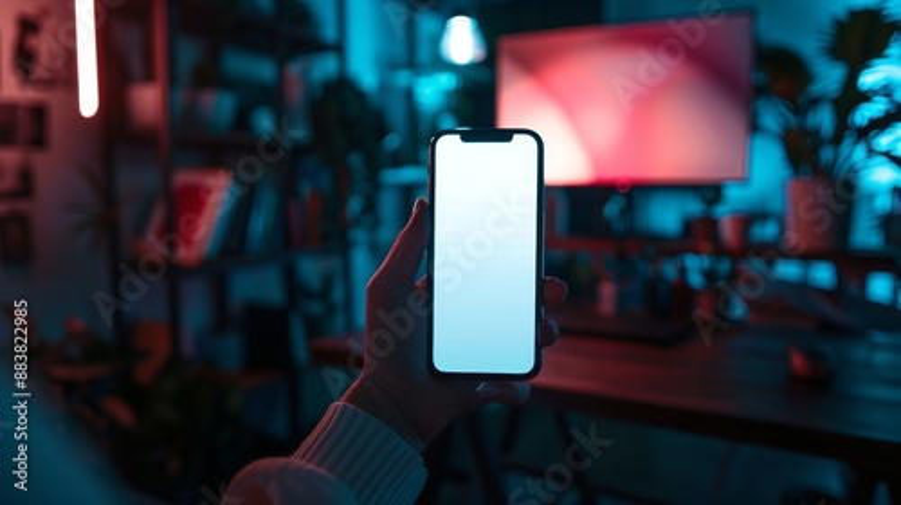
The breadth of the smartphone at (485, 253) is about 6.7 cm.
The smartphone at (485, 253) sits 50.8 cm from the camera.
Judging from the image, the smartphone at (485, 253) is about 14.6 cm long.
